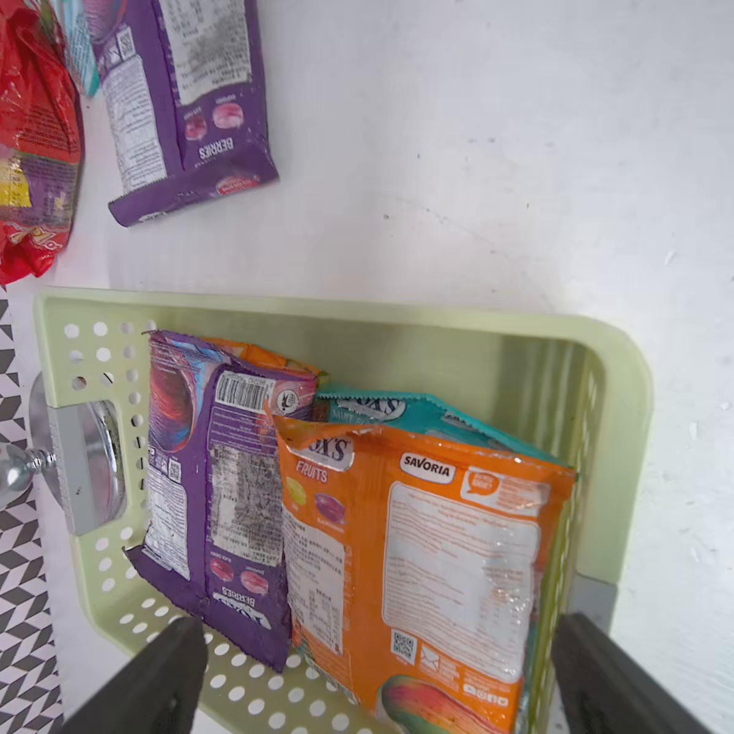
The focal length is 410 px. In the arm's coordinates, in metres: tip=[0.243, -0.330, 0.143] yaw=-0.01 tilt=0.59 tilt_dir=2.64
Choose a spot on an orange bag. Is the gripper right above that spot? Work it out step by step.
Orange bag: at (419, 521)
Spot straight below the gripper: (448, 511)
Error right in the picture ≈ -0.011 m
Error up in the picture ≈ -0.007 m
Picture right, in the arm's axes = (cos(yaw), sin(yaw)) = (cos(-0.01), sin(-0.01)) = (1.000, -0.010)
Picture up, in the arm's axes = (-sin(yaw), cos(yaw)) = (0.010, 1.000)
Move = error right × picture right + error up × picture up = -0.011 × (1.000, -0.010) + (-0.007) × (0.010, 1.000) = (-0.011, -0.007) m
New position = tip + move = (0.243, -0.330) + (-0.011, -0.007) = (0.232, -0.337) m
Distance to move = √((-0.011)² + (-0.007)²) = 0.013 m
Lined up (within 0.02 m)? 0.013 < 0.02, so yes
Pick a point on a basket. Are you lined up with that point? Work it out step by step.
Basket: at (550, 375)
Spot straight below the gripper: (448, 511)
Error right in the picture ≈ 0.024 m
Error up in the picture ≈ 0.039 m
Picture right, in the arm's axes = (cos(yaw), sin(yaw)) = (cos(-0.01), sin(-0.01)) = (1.000, -0.010)
Picture up, in the arm's axes = (-sin(yaw), cos(yaw)) = (0.010, 1.000)
Move = error right × picture right + error up × picture up = 0.024 × (1.000, -0.010) + 0.039 × (0.010, 1.000) = (0.024, 0.039) m
New position = tip + move = (0.243, -0.330) + (0.024, 0.039) = (0.267, -0.291) m
Distance to move = √(0.024² + 0.039²) = 0.046 m
Lined up (within 0.02 m)? 0.046 ≥ 0.02, so no
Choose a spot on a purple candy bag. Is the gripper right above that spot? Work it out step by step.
Purple candy bag: at (178, 57)
Spot straight below the gripper: (448, 511)
Error right in the picture ≈ -0.177 m
Error up in the picture ≈ 0.196 m
Picture right, in the arm's axes = (cos(yaw), sin(yaw)) = (cos(-0.01), sin(-0.01)) = (1.000, -0.010)
Picture up, in the arm's axes = (-sin(yaw), cos(yaw)) = (0.010, 1.000)
Move = error right × picture right + error up × picture up = -0.177 × (1.000, -0.010) + 0.196 × (0.010, 1.000) = (-0.175, 0.198) m
New position = tip + move = (0.243, -0.330) + (-0.175, 0.198) = (0.068, -0.132) m
Distance to move = √((-0.175)² + 0.198²) = 0.264 m
Lined up (within 0.02 m)? 0.264 ≥ 0.02, so no
